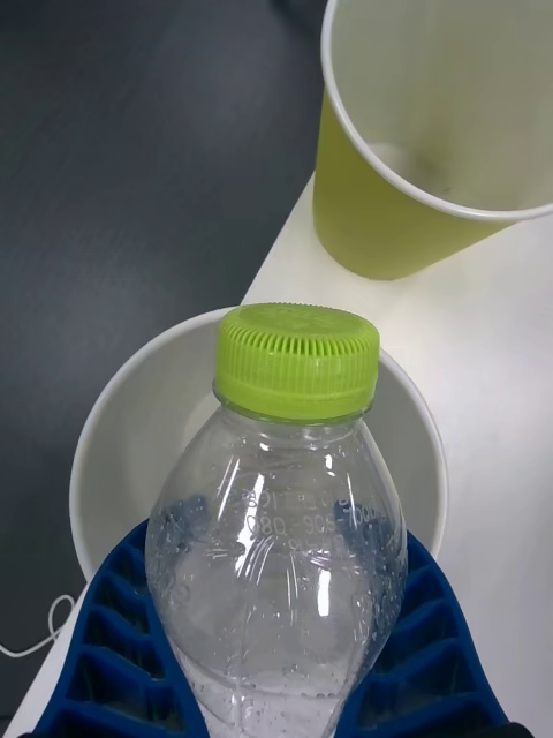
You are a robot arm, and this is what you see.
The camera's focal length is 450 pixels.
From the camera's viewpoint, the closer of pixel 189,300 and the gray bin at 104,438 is the gray bin at 104,438.
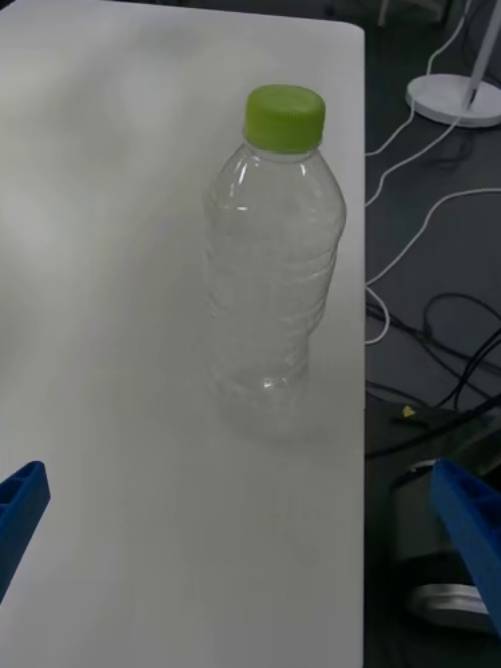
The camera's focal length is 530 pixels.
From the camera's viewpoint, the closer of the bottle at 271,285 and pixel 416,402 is the bottle at 271,285.
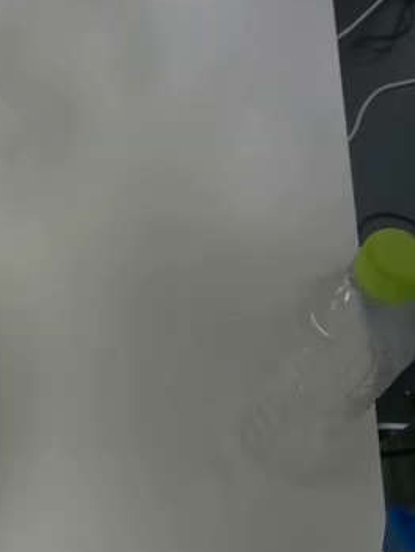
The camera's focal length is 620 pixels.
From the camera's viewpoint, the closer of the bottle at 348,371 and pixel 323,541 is the bottle at 348,371.
